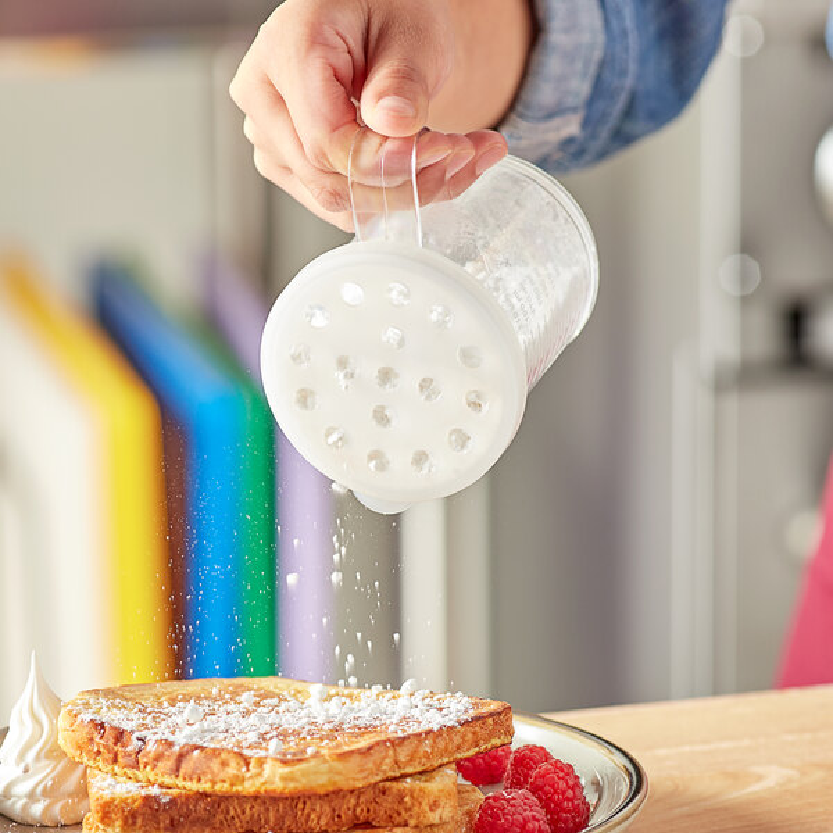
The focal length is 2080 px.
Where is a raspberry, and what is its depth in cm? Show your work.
Pixel: (485, 767)
Opposite edges: (463, 775), (511, 753)
Apparent size = √((511 − 463)² + (775 − 753)²) = 53 px
Physical size ≈ 1.7 cm
Distance = focal length × physical size / apparent size = 2080 × 1.7 / 53 = 66.7 cm
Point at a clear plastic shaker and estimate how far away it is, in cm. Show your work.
Pixel: (428, 328)
Opposite edges: (320, 469), (542, 172)
Apparent size = √((542 − 320)² + (469 − 172)²) = 371 px
Physical size ≈ 10.9 cm
Distance = focal length × physical size / apparent size = 2080 × 10.9 / 371 = 61.1 cm
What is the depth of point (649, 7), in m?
0.920
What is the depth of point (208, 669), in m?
0.729
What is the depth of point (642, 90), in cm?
92.8
